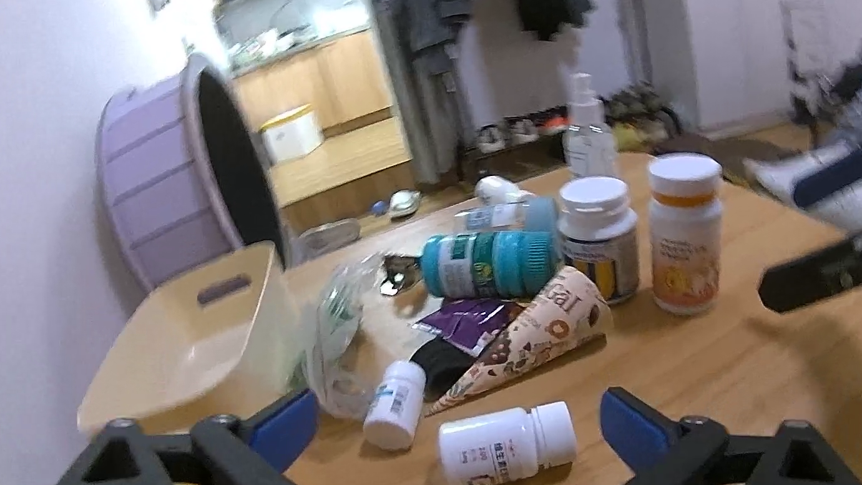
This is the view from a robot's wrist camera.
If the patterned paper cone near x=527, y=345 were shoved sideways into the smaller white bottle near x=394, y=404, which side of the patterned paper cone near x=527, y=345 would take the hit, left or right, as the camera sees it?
Left.
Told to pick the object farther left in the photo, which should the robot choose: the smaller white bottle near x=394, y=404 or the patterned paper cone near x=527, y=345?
The smaller white bottle.
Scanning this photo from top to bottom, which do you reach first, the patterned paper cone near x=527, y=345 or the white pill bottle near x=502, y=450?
The patterned paper cone.
